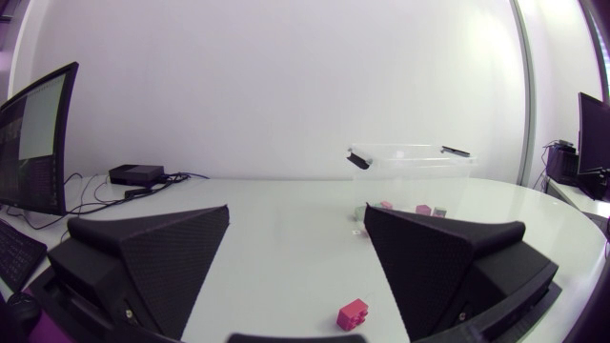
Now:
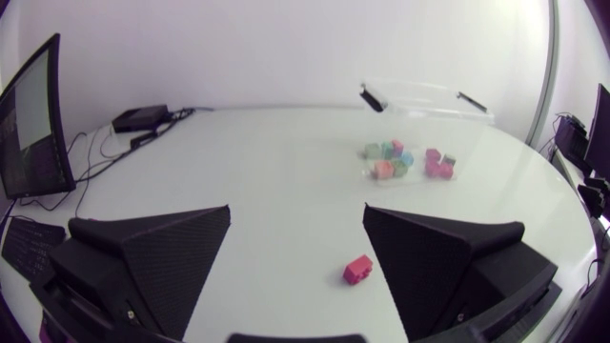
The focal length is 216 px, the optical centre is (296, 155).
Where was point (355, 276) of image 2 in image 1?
[350, 320]
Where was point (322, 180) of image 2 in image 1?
[313, 240]
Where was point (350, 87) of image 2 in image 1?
[338, 157]
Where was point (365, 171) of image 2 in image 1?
[355, 232]
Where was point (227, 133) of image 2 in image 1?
[220, 198]
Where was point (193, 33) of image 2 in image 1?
[194, 100]
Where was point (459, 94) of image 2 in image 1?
[443, 148]
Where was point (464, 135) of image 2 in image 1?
[450, 182]
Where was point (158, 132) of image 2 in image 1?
[153, 190]
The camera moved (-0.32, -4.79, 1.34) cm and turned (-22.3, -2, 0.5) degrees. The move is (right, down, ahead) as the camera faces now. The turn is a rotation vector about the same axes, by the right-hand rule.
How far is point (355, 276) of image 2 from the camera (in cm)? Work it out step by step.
Same point in image 1: (350, 320)
Lens distortion: too large to triangulate
Depth by eye: about 23.1 cm
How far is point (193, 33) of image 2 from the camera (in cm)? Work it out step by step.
Same point in image 1: (194, 100)
Lens distortion: too large to triangulate
Depth by eye: about 61.3 cm
